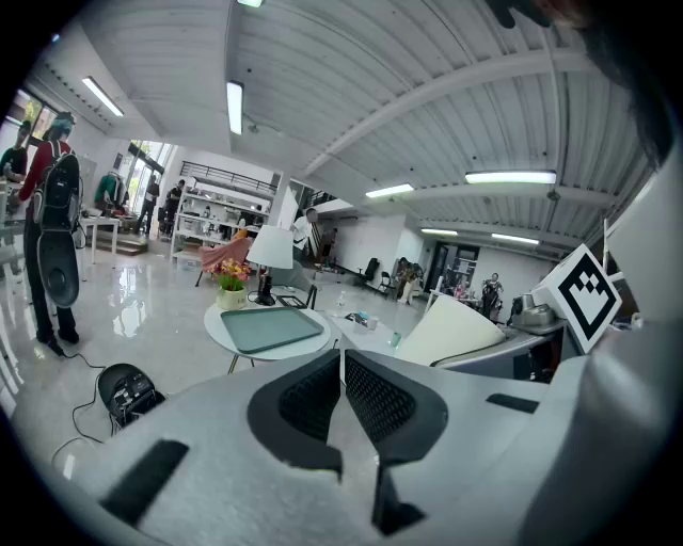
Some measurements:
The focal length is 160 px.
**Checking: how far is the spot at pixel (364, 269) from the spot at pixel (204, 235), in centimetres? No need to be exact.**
471 cm

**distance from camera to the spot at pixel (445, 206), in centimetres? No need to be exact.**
351 cm

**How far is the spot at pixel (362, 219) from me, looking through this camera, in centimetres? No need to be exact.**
577 cm

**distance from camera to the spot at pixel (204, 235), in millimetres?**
2788 mm

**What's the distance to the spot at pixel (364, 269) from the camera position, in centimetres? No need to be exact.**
560 cm

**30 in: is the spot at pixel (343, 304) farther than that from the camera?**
yes

